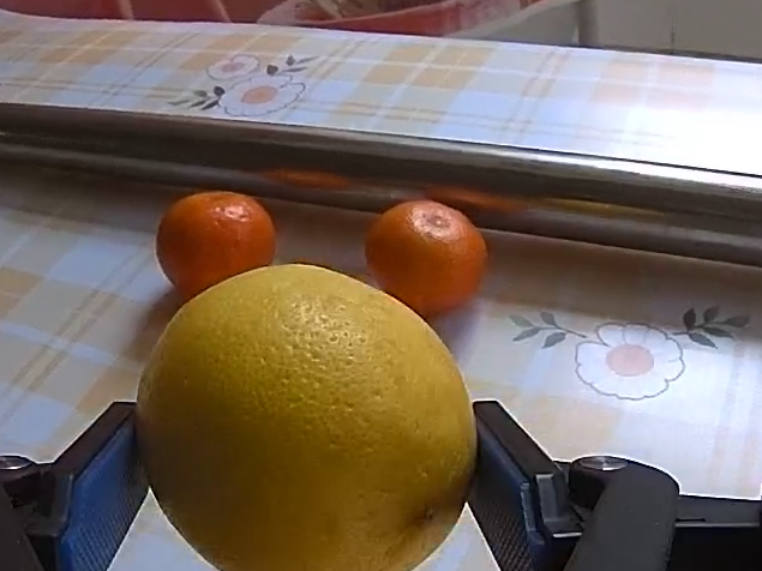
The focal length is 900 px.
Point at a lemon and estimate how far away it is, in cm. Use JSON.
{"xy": [307, 427], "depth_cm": 11.5}
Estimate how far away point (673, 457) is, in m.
0.207
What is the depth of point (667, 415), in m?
0.217
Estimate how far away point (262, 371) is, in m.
0.119
